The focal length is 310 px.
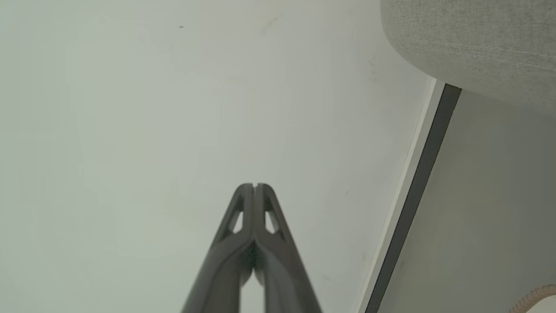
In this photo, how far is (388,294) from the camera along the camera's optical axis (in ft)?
2.993

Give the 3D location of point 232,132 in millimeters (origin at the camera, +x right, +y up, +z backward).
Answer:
(-100, 52, -655)

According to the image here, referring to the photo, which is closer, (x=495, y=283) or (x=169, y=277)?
(x=495, y=283)

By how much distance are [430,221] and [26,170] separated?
942mm

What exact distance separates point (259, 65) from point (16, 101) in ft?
1.604

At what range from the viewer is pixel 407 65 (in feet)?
2.136

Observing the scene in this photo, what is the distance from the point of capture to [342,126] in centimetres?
68.2

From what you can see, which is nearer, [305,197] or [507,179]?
[507,179]

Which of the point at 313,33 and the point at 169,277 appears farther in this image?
the point at 169,277

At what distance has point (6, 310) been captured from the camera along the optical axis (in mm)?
741

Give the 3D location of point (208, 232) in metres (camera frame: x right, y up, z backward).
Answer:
(-0.175, -0.187, -0.738)

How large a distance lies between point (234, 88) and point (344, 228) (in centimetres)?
44.3

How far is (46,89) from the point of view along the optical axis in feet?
1.868

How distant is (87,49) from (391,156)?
675 millimetres

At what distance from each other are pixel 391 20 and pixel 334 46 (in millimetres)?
276

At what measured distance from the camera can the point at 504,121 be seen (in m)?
0.587

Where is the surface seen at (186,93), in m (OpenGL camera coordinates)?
(-0.186, 0.126, -0.614)

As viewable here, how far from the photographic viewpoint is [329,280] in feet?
2.769

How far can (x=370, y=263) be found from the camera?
0.841 metres

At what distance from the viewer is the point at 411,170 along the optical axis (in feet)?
2.438

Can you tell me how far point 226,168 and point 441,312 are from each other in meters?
0.592
